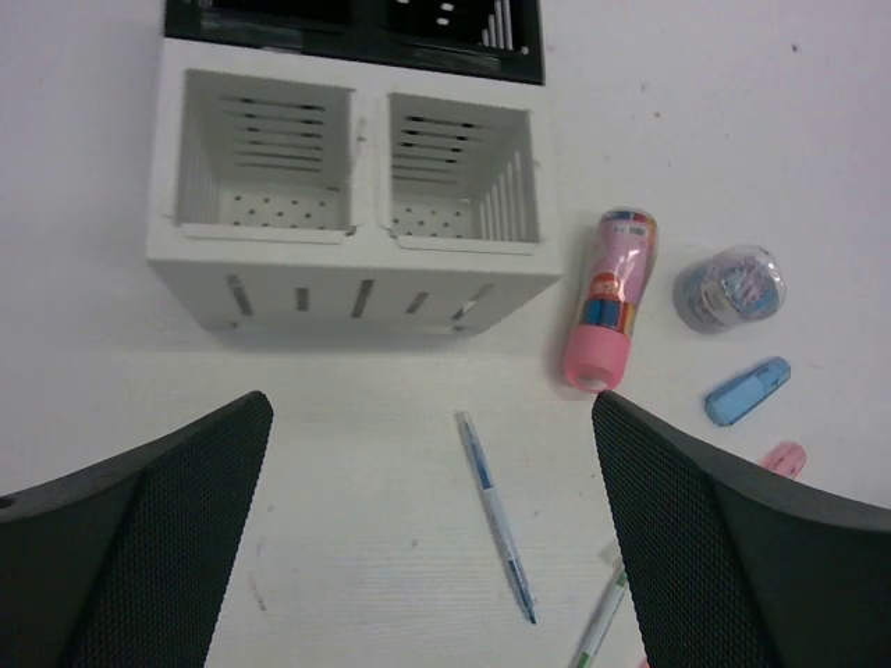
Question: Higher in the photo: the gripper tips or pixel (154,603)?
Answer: the gripper tips

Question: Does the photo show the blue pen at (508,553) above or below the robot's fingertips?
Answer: below

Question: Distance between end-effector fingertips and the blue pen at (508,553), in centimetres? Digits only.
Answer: 24.4

